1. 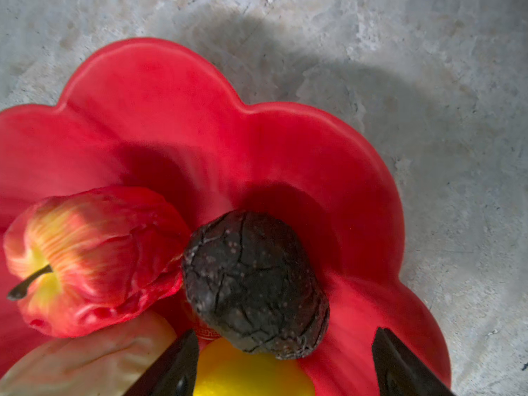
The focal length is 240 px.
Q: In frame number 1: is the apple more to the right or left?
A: left
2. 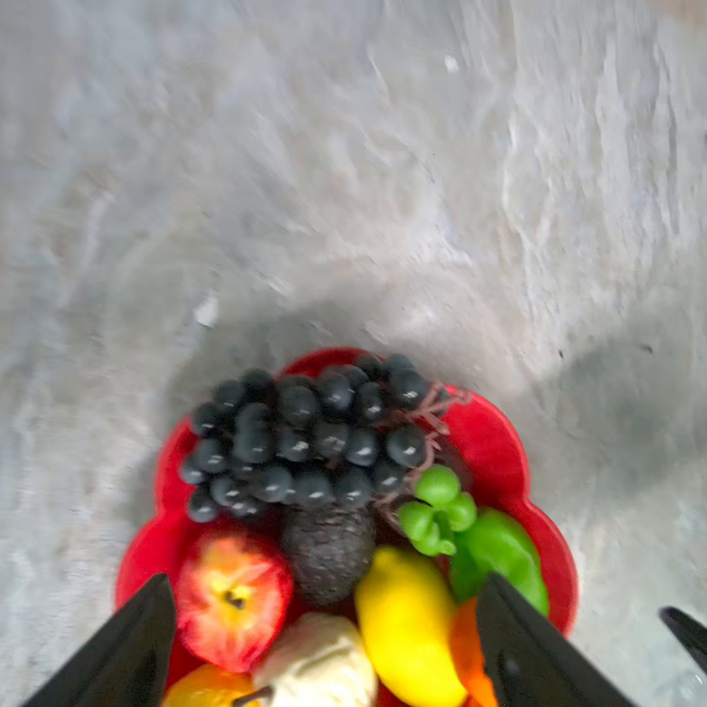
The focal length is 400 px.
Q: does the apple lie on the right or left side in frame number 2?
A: left
